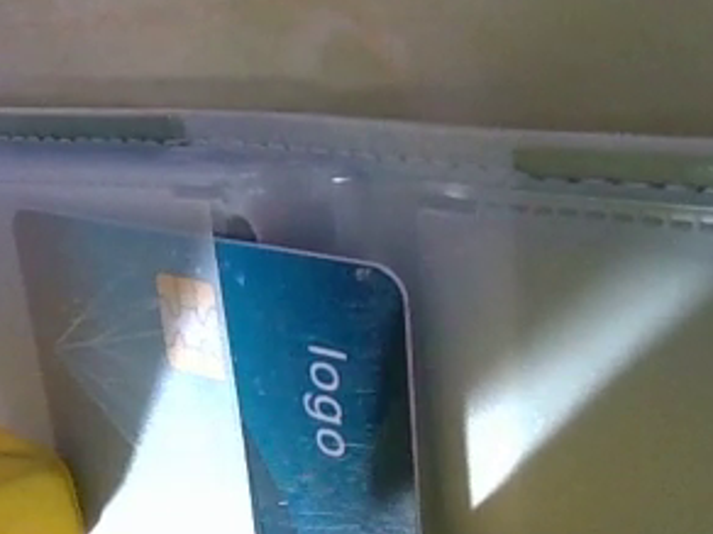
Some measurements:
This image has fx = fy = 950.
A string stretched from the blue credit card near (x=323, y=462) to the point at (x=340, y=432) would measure 4 mm.
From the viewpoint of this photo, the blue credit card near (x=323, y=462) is 95 mm away.
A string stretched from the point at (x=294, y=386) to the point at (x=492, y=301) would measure 22 mm.
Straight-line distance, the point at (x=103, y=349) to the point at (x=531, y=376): 52 mm.
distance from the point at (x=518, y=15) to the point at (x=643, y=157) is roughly 15 mm
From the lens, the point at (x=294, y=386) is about 94 mm away.
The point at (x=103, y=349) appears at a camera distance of 111 mm.
